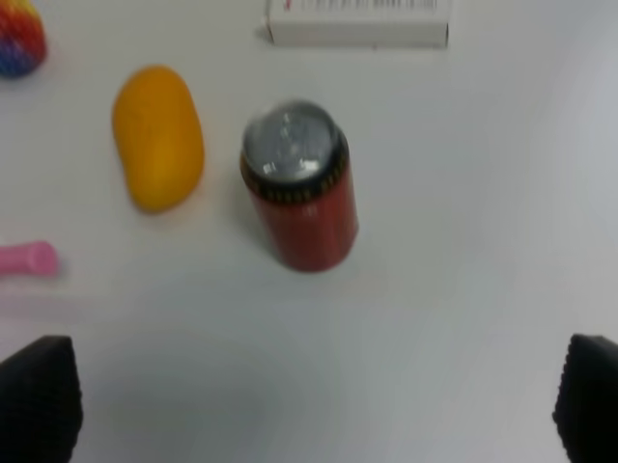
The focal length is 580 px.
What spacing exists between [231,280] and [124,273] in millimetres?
82

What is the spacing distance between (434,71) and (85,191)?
29.8cm

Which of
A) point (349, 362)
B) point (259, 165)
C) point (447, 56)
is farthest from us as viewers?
point (447, 56)

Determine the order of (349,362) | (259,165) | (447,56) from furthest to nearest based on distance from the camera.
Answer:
1. (447,56)
2. (349,362)
3. (259,165)

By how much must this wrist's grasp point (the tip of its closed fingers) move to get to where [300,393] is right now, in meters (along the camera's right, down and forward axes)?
(-0.009, 0.070, 0.252)

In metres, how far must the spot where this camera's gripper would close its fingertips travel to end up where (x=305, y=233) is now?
0.24

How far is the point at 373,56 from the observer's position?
49.4 centimetres

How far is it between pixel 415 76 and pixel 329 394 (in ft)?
0.87

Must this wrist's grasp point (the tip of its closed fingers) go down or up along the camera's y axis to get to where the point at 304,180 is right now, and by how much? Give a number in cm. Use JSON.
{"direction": "up", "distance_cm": 6.0}

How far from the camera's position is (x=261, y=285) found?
410mm

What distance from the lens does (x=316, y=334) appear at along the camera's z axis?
0.39 m

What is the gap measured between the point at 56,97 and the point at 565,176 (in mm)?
426

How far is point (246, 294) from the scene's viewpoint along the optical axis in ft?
1.34

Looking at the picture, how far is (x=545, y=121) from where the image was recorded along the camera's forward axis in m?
0.44

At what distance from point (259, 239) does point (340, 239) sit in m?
0.07

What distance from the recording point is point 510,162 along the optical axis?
42.8cm

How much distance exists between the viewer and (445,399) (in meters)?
0.36

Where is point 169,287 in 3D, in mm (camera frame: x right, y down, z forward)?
(-99, 38, 420)

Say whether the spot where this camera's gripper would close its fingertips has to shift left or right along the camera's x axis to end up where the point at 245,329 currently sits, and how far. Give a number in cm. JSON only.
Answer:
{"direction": "left", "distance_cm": 4.6}

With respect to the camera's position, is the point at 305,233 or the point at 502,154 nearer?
the point at 305,233

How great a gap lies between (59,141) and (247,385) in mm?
273

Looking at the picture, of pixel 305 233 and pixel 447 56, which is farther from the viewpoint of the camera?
pixel 447 56

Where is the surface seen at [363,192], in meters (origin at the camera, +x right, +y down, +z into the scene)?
(0.042, -0.032, 0.434)

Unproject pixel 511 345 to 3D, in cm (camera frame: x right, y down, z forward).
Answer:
(12.8, 6.9, 36.7)

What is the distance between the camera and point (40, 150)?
1.626ft

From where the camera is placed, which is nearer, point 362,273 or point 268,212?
point 268,212

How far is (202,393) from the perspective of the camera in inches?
14.97
